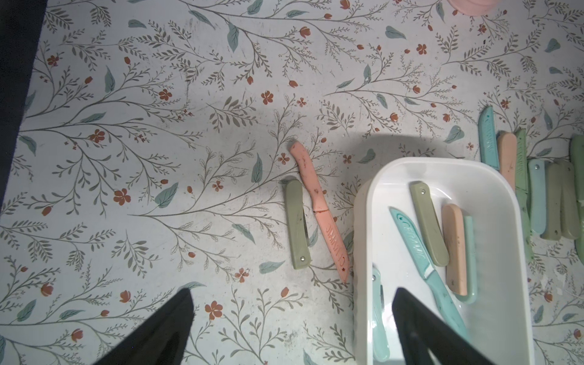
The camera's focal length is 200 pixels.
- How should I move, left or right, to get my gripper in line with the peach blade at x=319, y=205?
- right
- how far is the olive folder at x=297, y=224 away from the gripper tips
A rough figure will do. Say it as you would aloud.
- fifteen centimetres
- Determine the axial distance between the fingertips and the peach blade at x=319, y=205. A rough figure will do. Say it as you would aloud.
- fifteen centimetres
